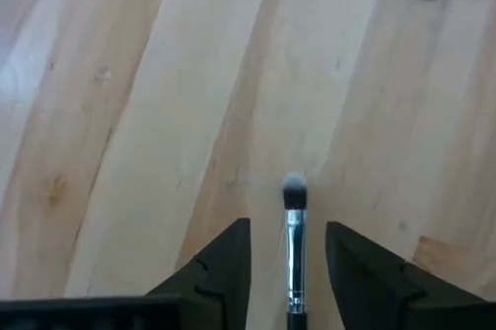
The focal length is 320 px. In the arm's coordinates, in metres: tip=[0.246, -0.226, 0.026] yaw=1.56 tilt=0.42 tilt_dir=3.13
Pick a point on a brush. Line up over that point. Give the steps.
Brush: at (294, 185)
Where the gripper would land: (288, 228)
Error right in the image ≈ 0.003 m
Error up in the image ≈ 0.018 m
Image right, in the arm's axes = (cos(yaw), sin(yaw)) = (cos(1.56), sin(1.56)) = (0.011, 1.000)
Image up, in the arm's axes = (-sin(yaw), cos(yaw)) = (-1.000, 0.011)
Move = error right × image right + error up × image up = 0.003 × (0.011, 1.000) + 0.018 × (-1.000, 0.011) = (-0.018, 0.003) m
Target = tip + move = (0.246, -0.226) + (-0.018, 0.003) = (0.228, -0.223) m
Distance to move = √((-0.018)² + 0.003²) = 0.018 m
Lined up to begin with (within 0.02 m)? 0.018 < 0.02, so yes
